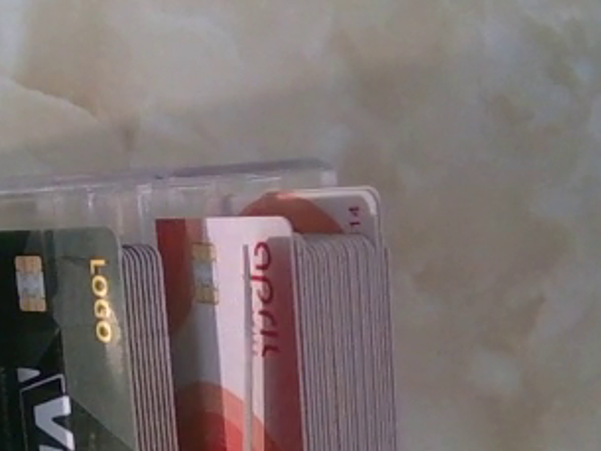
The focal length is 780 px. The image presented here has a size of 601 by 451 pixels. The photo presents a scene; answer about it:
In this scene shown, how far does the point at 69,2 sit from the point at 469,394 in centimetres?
15.0

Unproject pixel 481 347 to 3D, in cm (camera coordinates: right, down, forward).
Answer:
(5.1, 3.5, 22.3)

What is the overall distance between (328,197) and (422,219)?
8.6 centimetres

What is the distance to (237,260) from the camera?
0.13 meters

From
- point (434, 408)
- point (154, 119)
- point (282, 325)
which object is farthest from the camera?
point (434, 408)

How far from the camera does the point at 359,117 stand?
210 mm

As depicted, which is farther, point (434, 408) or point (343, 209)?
point (434, 408)

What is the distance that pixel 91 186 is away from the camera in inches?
7.44

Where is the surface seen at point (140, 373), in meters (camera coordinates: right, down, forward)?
(-0.028, 0.026, 0.135)

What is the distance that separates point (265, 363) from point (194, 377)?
0.02 metres

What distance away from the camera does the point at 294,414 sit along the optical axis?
0.12 metres

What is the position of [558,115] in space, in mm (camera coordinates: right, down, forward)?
(72, -31, 228)

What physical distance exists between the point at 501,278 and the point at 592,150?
0.05 m

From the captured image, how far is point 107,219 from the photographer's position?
13.8 cm

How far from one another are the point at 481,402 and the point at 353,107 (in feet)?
0.30

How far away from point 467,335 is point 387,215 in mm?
42

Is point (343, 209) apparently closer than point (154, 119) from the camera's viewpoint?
Yes

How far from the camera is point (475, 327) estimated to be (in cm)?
22.2

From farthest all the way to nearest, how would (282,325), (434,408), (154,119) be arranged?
(434,408) > (154,119) > (282,325)

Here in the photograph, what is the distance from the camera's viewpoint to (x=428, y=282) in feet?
0.71

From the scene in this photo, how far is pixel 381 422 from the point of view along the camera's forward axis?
12.9cm

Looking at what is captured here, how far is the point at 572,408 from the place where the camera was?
0.762 feet
